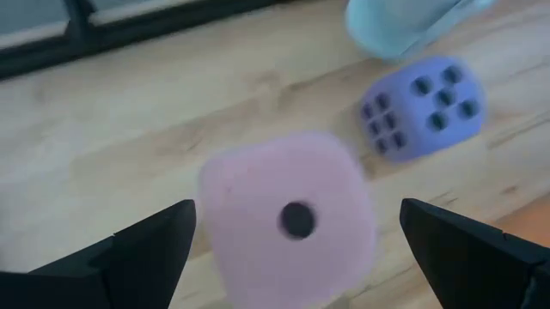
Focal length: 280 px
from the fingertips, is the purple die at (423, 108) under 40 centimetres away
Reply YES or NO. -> YES.
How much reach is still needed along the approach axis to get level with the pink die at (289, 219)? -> Approximately 1.0 centimetres.
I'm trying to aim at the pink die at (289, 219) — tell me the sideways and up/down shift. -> 0.5 centimetres to the left; 1.3 centimetres down.
